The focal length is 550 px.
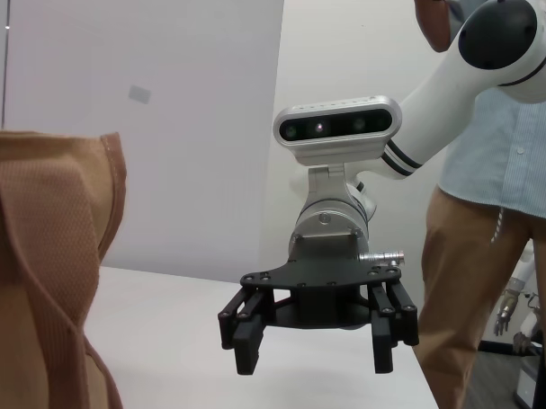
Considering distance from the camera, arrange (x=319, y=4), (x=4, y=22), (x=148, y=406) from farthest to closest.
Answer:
(x=319, y=4) > (x=4, y=22) > (x=148, y=406)

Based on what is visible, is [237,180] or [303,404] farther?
[237,180]

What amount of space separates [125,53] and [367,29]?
116.6 centimetres

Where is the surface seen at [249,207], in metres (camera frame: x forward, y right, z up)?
(0.876, -0.037, -0.004)

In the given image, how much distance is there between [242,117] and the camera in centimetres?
85.1

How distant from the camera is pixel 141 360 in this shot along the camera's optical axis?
1.875ft

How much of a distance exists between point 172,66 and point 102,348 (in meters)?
0.434

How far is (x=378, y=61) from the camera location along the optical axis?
1817 millimetres

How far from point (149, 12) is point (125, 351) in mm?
490

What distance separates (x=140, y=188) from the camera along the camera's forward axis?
0.855 m

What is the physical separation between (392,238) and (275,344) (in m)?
1.442

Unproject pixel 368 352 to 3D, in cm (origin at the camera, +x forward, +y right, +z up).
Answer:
(64.5, 11.2, -17.4)

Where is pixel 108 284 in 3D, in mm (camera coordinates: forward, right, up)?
(787, -236, -115)

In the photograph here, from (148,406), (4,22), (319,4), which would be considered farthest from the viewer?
(319,4)

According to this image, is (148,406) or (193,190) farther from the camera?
(193,190)

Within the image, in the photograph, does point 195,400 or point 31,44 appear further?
point 31,44

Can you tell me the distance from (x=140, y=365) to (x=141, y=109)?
418 millimetres

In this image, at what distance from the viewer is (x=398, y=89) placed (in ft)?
6.044

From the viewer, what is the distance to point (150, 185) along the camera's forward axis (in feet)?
2.809

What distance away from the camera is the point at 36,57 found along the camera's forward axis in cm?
79.9

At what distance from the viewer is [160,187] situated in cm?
85.9

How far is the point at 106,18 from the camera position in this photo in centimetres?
79.9

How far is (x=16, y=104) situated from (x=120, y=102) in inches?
5.69
